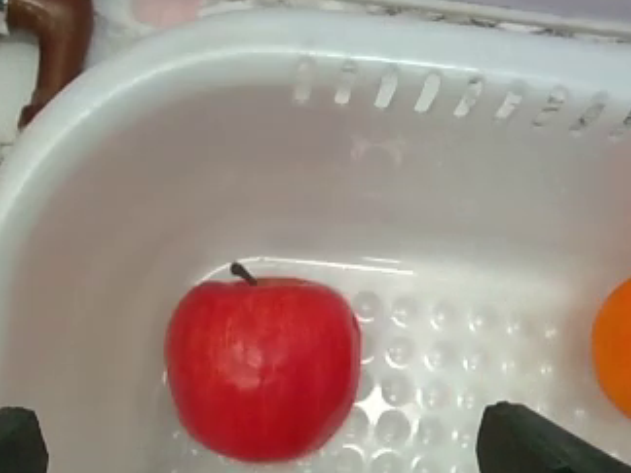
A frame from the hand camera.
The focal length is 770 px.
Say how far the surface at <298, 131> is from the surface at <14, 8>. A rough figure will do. ~17 centimeters.
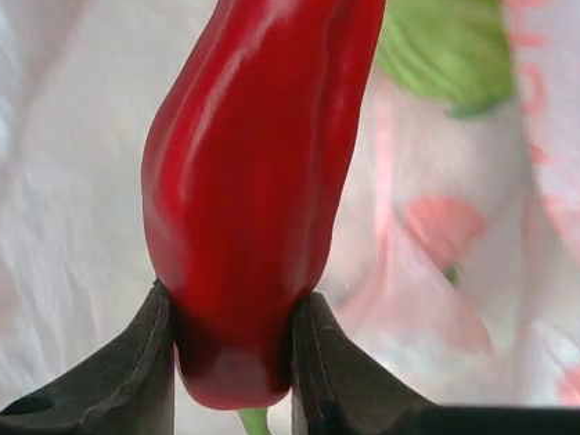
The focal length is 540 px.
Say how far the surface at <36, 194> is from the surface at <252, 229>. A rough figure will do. ~27 centimeters.
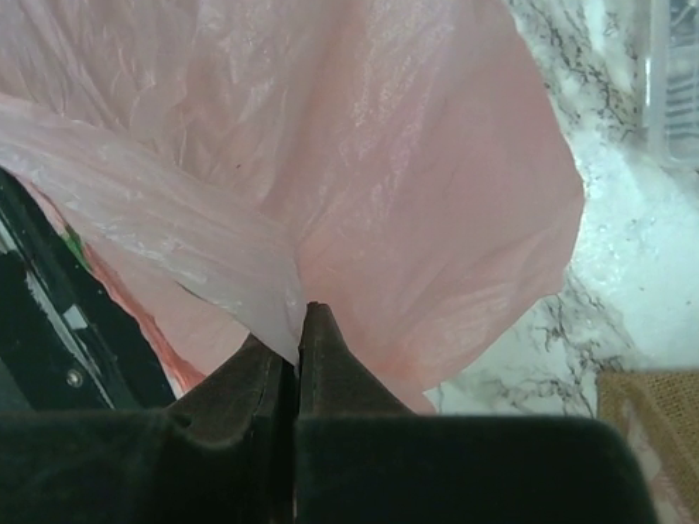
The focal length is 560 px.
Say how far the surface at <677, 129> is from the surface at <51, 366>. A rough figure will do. ~40 centimeters.
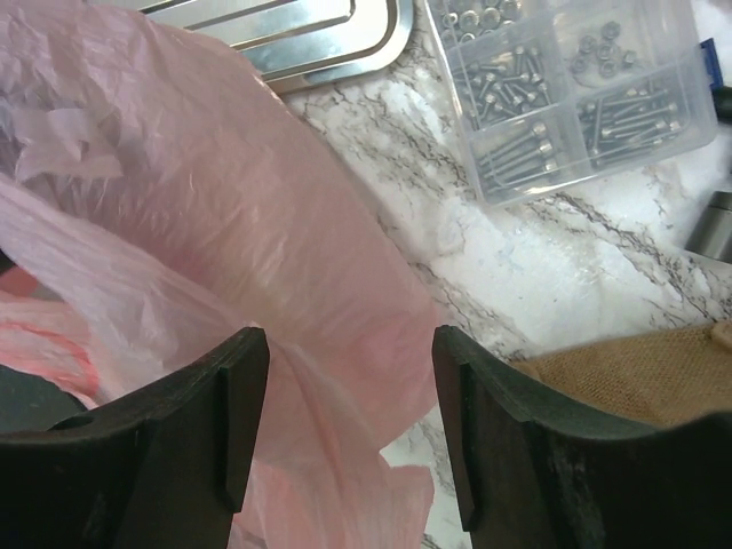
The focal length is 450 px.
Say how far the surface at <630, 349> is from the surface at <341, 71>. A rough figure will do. ~28 centimeters.
